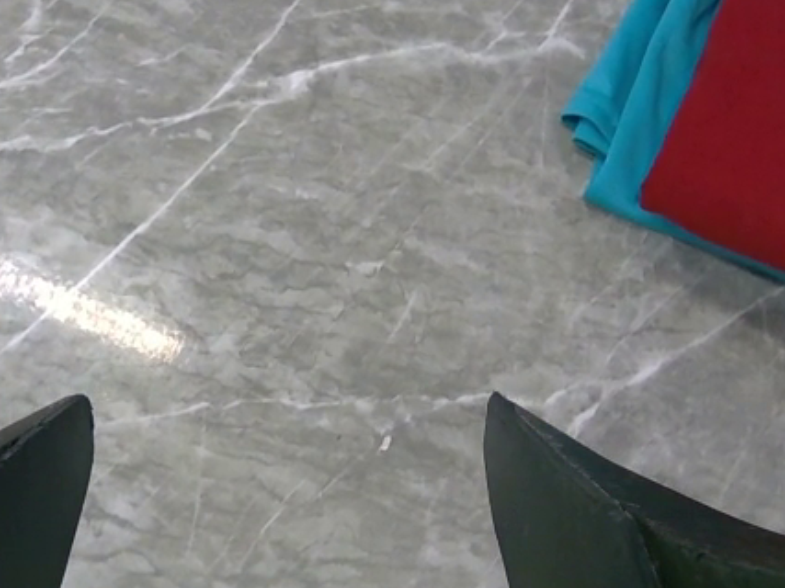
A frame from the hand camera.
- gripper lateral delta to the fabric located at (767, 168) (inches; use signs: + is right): +7.5
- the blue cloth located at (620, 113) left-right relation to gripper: right
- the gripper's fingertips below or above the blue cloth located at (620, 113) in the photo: below
